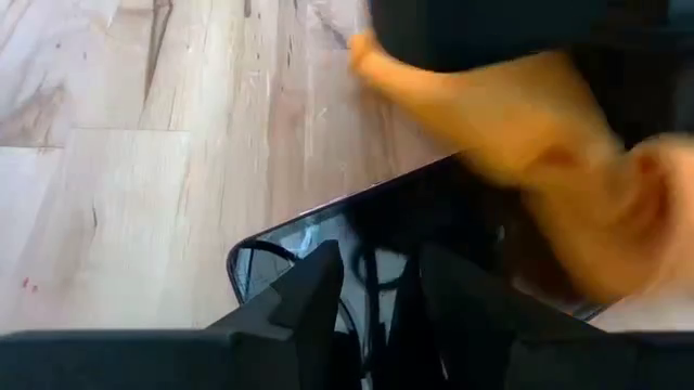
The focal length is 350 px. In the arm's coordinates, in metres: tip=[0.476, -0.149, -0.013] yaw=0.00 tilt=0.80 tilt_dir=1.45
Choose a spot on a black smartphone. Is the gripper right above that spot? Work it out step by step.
Black smartphone: pixel (315, 233)
Where the gripper would land: (377, 266)
Error right in the image ≈ -0.021 m
Error up in the image ≈ 0.012 m
Image right, in the arm's axes = (cos(yaw), sin(yaw)) = (cos(0.00), sin(0.00)) = (1.000, 0.000)
Image up, in the arm's axes = (-sin(yaw), cos(yaw)) = (0.000, 1.000)
Move = error right · image right + error up · image up = -0.021 · (1.000, 0.000) + 0.012 · (0.000, 1.000) = (-0.021, 0.012) m
Target = tip + move = (0.476, -0.149) + (-0.021, 0.012) = (0.455, -0.137) m
Length of the move = √((-0.021)² + 0.012²) = 0.024 m
Lined up (within 0.02 m)? 0.024 ≥ 0.02, so no
